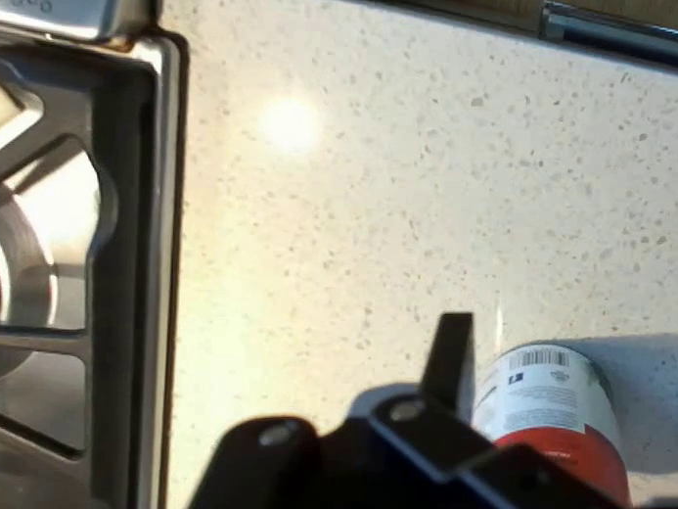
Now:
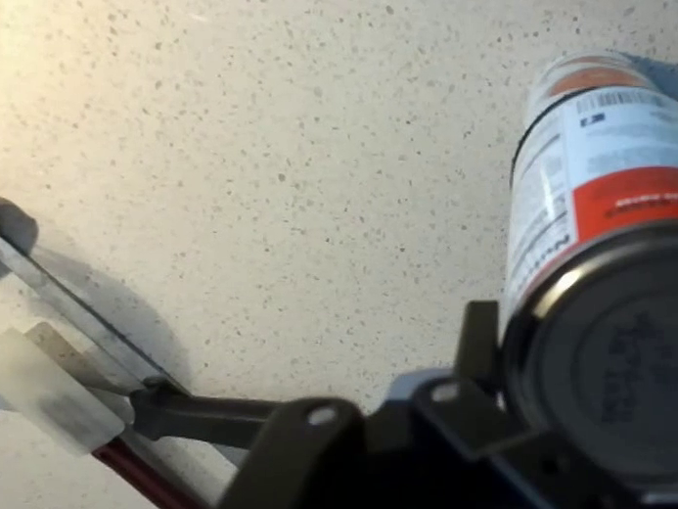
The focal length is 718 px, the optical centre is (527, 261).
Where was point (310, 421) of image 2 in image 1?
on the gripper
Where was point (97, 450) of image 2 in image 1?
out of view
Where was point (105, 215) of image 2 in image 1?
out of view
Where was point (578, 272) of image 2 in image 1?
out of view
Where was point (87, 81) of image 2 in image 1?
hidden
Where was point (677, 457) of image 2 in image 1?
out of view
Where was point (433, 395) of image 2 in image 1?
on the gripper
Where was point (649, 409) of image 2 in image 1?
out of view
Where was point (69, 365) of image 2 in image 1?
out of view
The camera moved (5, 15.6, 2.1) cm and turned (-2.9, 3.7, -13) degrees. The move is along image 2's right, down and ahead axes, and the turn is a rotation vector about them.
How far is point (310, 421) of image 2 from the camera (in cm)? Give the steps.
Same point in image 1: it moves with the camera, so can't triangulate
Estimated depth ≈ 10.8 cm
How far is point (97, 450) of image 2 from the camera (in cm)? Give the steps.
Same point in image 1: out of view, so can't triangulate
Estimated depth ≈ 44.0 cm
